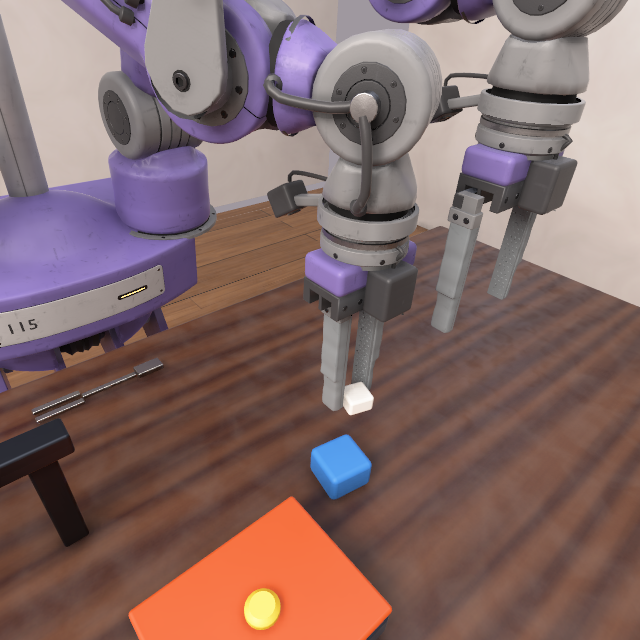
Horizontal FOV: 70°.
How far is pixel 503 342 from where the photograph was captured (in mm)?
715

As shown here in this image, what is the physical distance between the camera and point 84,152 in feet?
7.855

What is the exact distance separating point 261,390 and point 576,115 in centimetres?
45.1

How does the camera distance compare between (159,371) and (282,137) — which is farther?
(282,137)

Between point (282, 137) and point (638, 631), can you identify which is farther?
point (282, 137)

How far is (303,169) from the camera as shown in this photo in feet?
11.225

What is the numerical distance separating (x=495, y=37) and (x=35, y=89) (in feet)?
7.280

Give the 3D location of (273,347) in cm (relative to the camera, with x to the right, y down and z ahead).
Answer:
(-6.9, 4.1, 67.7)

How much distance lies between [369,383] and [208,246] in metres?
2.324

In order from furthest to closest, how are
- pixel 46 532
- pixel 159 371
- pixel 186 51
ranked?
pixel 159 371
pixel 46 532
pixel 186 51

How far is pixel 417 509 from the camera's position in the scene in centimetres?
47.0

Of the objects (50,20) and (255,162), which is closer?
(50,20)

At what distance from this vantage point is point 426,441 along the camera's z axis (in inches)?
21.42

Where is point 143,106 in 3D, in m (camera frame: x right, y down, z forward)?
(-0.231, -0.280, 0.595)

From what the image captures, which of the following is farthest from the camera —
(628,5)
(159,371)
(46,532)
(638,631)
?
(628,5)

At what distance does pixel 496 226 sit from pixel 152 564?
100.47 inches

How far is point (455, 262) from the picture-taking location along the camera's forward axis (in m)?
0.353

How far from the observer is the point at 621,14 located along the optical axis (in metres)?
1.830

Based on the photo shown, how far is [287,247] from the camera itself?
8.608 ft

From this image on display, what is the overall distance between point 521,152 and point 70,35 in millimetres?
2548

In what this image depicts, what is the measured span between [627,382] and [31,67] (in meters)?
2.600

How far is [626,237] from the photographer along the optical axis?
6.865 ft

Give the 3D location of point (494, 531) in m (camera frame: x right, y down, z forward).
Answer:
(0.175, 0.212, 0.454)
